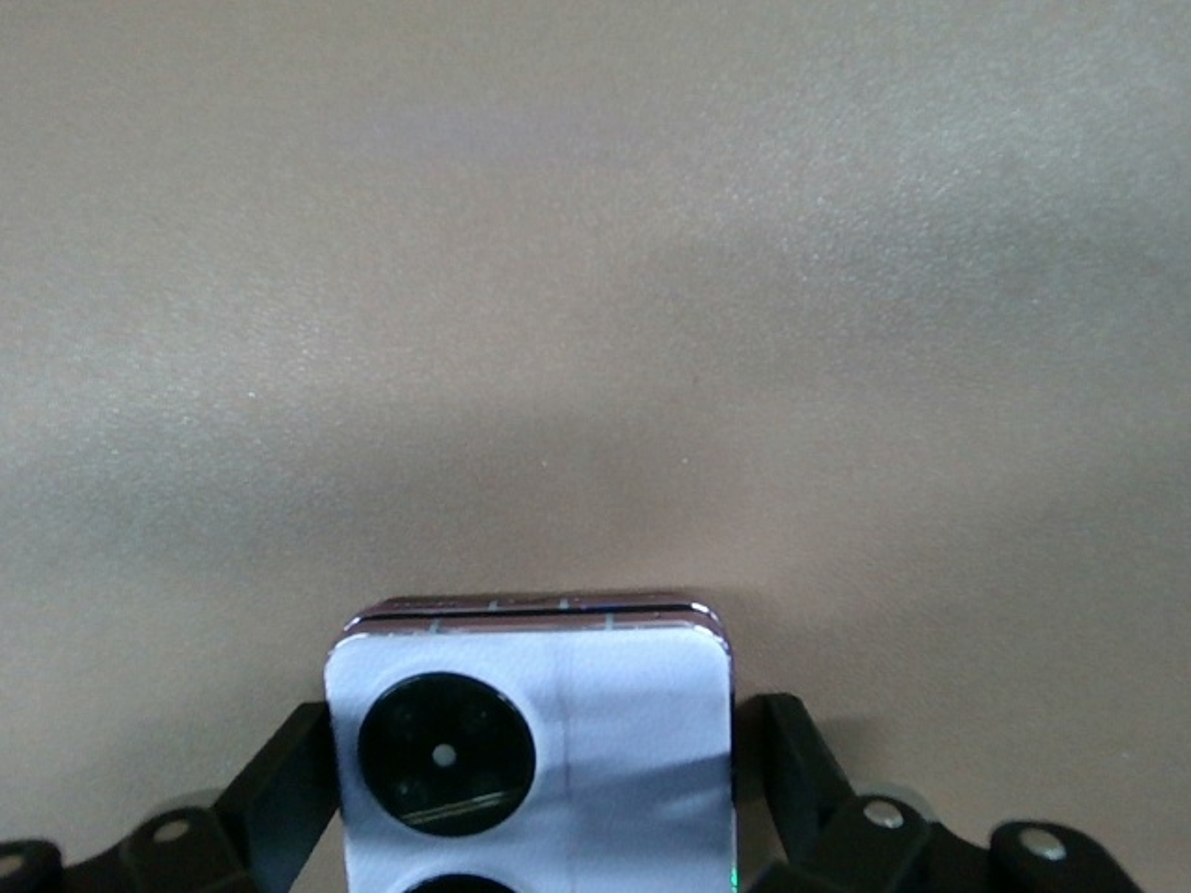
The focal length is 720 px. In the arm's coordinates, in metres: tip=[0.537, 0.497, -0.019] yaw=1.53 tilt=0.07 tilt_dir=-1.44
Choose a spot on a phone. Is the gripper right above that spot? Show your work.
Phone: pixel (531, 726)
Spot straight below the gripper: (552, 711)
Gap right in the picture ≈ 0.001 m
Gap up in the picture ≈ 0.016 m (as if seen from straight overhead; perspective puts the point's pixel below the landing spot)
Picture right, in the arm's axes = (cos(yaw), sin(yaw)) = (cos(1.53), sin(1.53)) = (0.041, 0.999)
Picture up, in the arm's axes = (-sin(yaw), cos(yaw)) = (-0.999, 0.041)
Move = gap right × picture right + gap up × picture up = 0.001 × (0.041, 0.999) + 0.016 × (-0.999, 0.041) = (-0.016, 0.002) m
Target = tip + move = (0.537, 0.497) + (-0.016, 0.002) = (0.521, 0.499) m
Length of the move = √((-0.016)² + 0.002²) = 0.016 m
Lined up (within 0.02 m)? 0.016 < 0.02, so yes
